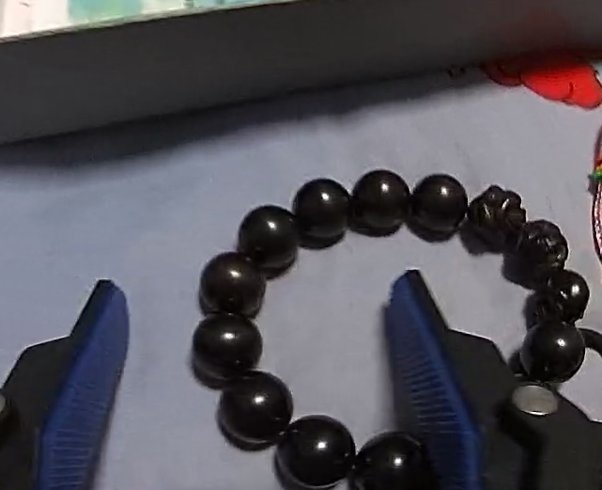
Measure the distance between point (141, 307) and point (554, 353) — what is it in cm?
9.1

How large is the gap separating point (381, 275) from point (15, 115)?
9.9 centimetres

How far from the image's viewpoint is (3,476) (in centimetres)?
6.7

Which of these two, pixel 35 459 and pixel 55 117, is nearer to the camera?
pixel 35 459

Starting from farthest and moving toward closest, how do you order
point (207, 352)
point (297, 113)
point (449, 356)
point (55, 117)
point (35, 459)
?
point (297, 113) > point (55, 117) > point (207, 352) > point (449, 356) > point (35, 459)

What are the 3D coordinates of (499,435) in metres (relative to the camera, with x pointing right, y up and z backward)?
(0.029, -0.029, -0.078)

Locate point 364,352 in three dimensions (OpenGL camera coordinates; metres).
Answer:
(0.014, -0.024, -0.125)

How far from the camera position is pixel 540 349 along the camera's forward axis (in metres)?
0.116

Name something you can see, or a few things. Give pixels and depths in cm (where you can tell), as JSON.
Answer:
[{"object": "grey shallow box", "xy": [223, 81], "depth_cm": 14.3}, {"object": "black bead bracelet", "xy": [251, 269]}]

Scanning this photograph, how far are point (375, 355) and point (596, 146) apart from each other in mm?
96

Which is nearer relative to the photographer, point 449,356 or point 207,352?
point 449,356

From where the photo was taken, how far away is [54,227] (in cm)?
13.4

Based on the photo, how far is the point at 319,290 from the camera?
0.433 feet

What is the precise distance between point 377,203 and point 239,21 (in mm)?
54

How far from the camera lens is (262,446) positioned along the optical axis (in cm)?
11.3

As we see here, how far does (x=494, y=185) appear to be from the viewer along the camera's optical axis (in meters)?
0.139

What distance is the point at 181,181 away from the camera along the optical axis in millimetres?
144

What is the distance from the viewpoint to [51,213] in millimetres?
135
